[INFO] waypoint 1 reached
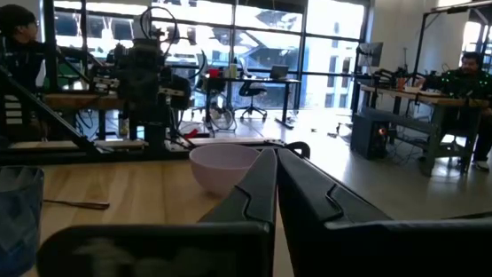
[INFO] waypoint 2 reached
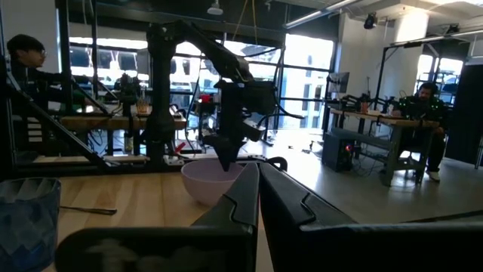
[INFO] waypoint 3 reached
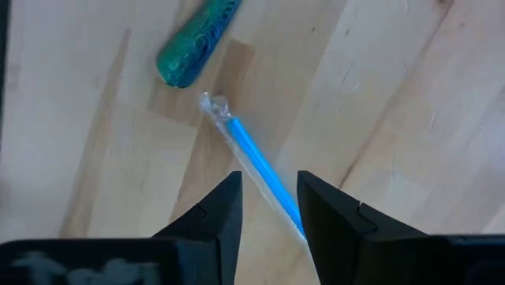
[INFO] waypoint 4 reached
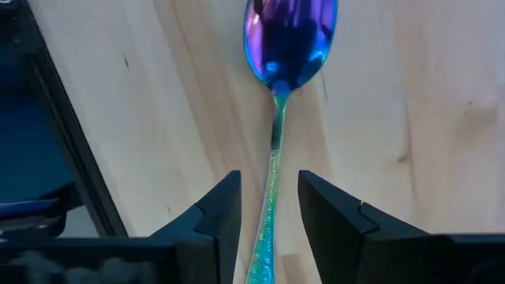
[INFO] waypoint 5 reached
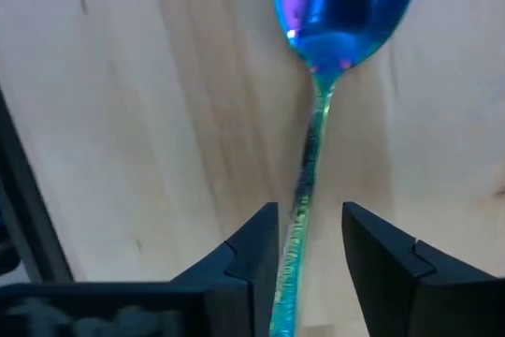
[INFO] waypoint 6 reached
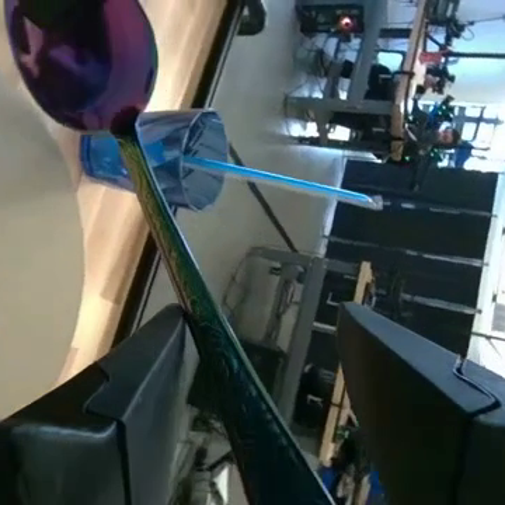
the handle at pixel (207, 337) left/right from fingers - Left: 16 mm.
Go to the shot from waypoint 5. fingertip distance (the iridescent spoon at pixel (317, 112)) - 38 mm.
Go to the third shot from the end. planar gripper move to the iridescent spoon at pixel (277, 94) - Right: 3 mm; up: 30 mm.
